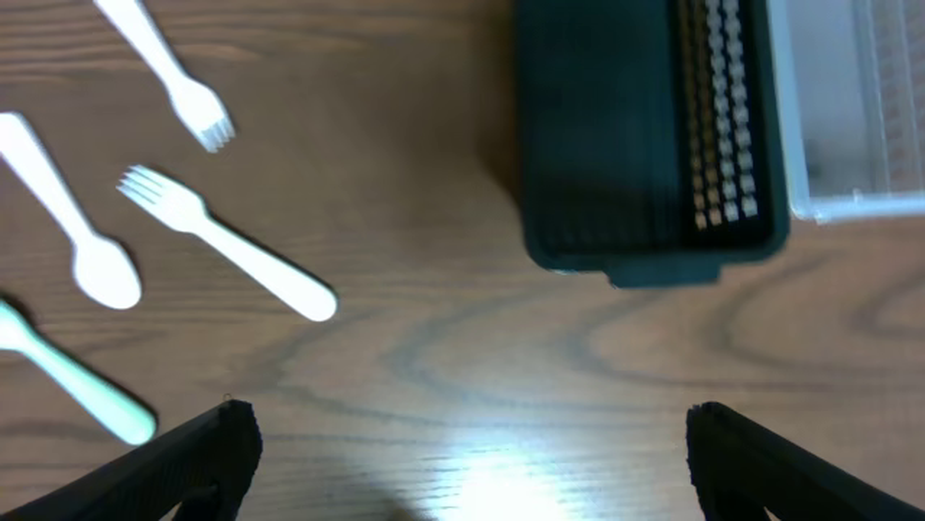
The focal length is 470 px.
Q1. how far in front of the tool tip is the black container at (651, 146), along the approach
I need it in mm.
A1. 241

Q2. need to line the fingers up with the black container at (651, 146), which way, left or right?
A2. right

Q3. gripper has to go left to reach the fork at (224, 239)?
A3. yes

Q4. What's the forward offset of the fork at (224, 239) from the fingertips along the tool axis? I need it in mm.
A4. 213

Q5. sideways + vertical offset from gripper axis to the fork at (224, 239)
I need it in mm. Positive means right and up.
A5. (-160, -51)

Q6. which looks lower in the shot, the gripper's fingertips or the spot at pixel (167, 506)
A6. the spot at pixel (167, 506)

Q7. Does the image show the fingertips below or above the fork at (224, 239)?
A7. below

